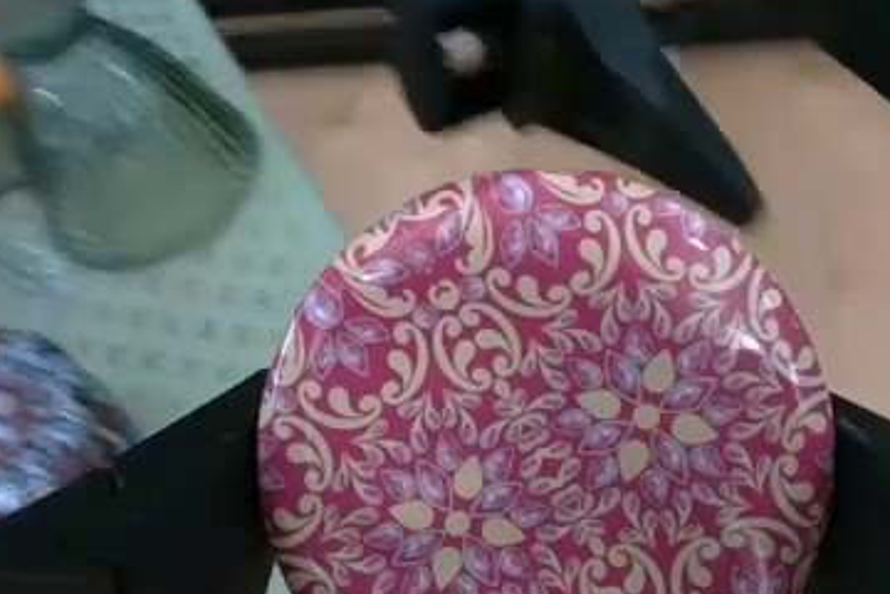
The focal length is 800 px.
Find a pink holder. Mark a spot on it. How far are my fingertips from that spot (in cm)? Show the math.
Where the fingertips would meet: at (524, 409), depth ≈ 11.0 cm
Pink holder: at (547, 441), depth ≈ 8.4 cm
Forward = object depth - fingertip depth = 8.4 - 11.0 = -2.6 cm
Right of the fingertips ≈ 0.0 cm
Down from the fingertips ≈ -0.1 cm
Total distance = √(forward² + right² + down²) = √((-2.6)² + 0.0² + (-0.1)²) = 2.6 cm
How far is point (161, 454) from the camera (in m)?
0.078
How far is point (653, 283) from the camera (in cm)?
8.3
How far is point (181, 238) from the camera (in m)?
0.232
